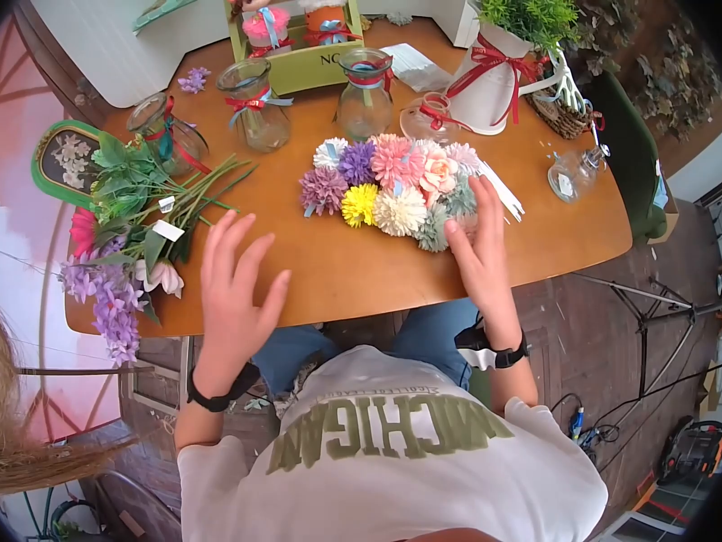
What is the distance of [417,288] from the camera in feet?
1.165

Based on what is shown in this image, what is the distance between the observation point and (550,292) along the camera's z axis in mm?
1119

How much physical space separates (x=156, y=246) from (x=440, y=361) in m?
0.552

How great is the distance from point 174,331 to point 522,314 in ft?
4.240

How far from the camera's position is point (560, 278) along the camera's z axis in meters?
1.121

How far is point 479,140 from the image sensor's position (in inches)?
16.37

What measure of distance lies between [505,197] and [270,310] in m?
0.370

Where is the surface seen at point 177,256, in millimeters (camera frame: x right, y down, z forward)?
(-275, -22, 350)

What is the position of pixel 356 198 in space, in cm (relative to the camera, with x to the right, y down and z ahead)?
(-0.6, -9.0, 33.5)

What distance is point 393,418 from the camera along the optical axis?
0.792 feet

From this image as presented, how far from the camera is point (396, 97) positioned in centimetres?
42.6

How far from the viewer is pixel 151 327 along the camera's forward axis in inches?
12.13

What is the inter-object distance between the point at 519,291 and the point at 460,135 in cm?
95.8

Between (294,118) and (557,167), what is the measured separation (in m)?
0.473

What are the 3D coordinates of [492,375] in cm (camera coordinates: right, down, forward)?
(20.6, 16.3, 37.6)

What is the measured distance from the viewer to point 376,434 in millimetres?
225

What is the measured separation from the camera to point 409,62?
43.6cm

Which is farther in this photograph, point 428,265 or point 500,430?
point 428,265

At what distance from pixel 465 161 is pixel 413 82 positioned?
0.226m
